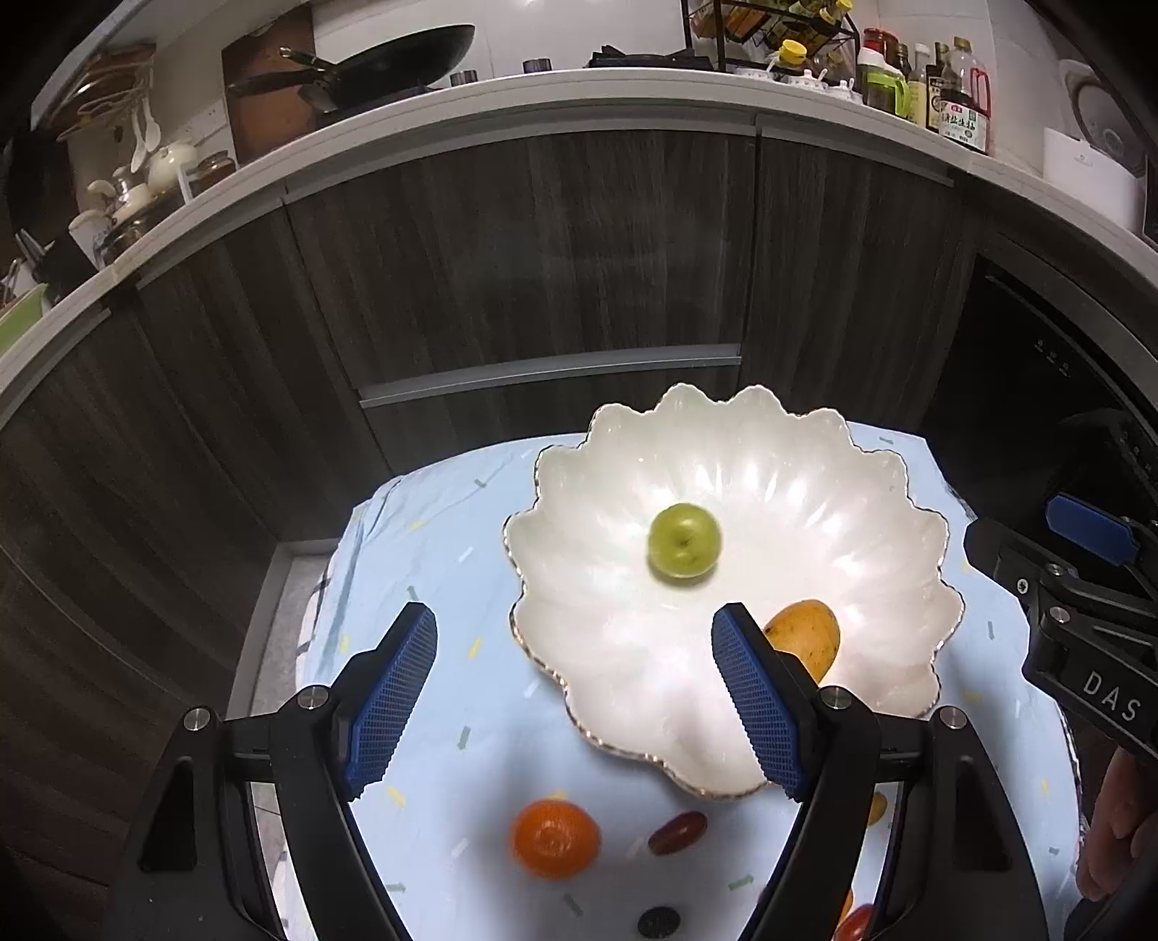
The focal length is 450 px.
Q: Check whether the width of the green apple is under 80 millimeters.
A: yes
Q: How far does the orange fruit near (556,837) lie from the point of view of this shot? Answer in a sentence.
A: It's roughly 165 millimeters from the lens.
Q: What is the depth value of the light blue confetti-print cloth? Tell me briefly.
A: 228 millimeters from the camera.
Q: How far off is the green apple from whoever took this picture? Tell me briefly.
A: 272 millimeters from the camera.
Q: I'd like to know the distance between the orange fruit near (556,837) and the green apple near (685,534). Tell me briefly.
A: About 191 millimeters, straight-line.
